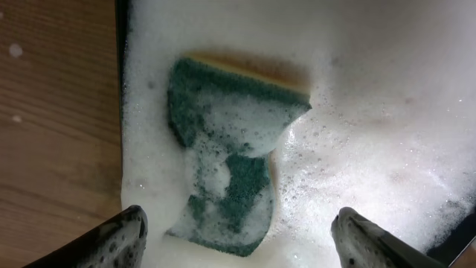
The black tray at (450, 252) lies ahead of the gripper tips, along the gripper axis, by 5.4 centimeters.
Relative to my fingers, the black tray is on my right.
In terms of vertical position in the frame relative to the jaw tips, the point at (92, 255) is further down.
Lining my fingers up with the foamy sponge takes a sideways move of 0.3 centimeters to the left.
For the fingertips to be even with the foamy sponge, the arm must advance 6.4 centimeters.
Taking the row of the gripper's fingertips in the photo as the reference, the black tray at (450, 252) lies below it.
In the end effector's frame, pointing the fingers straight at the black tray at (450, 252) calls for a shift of 16.1 centimeters to the right and 8.9 centimeters down.
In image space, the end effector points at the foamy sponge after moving up.
